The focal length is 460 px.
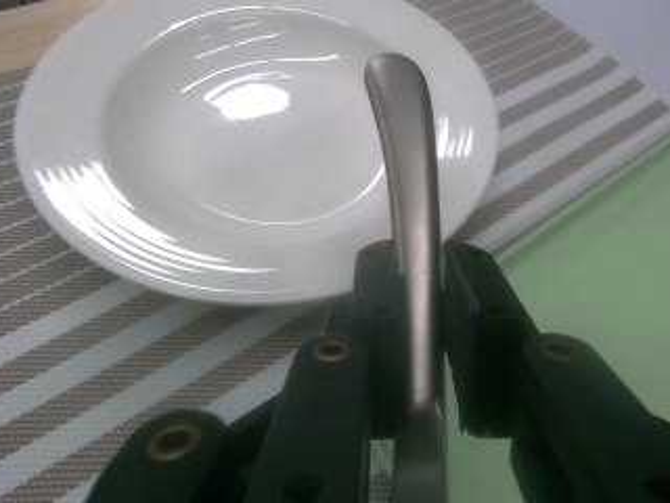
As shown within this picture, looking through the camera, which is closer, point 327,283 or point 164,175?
point 327,283

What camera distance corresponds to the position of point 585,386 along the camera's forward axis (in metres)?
0.06

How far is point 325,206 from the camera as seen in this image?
0.706 feet

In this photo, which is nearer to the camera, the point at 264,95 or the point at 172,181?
the point at 172,181

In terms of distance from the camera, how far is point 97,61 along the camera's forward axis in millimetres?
224

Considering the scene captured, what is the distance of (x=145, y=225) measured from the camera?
18.3 cm

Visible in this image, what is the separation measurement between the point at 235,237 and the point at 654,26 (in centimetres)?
34.5

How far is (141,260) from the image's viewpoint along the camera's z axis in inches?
6.70

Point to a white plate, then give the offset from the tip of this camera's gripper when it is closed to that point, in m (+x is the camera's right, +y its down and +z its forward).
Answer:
(193,156), offset (-0.088, -0.054, 0.115)

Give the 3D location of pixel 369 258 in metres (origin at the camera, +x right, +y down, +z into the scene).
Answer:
(0.008, 0.002, 0.099)

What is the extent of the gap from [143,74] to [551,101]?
228 mm

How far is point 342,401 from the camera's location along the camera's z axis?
60mm

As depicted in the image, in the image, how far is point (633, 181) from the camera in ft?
0.76

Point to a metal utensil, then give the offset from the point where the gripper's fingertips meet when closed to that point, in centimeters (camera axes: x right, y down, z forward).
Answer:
(403, 156), offset (-0.3, -3.2, 0.2)

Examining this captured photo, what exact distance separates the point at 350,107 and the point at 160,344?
151mm

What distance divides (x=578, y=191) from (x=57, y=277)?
9.87 inches

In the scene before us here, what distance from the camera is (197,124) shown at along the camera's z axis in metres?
0.24

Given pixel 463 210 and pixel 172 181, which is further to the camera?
pixel 172 181

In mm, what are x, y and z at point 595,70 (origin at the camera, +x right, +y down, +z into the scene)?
(172, -120, 284)
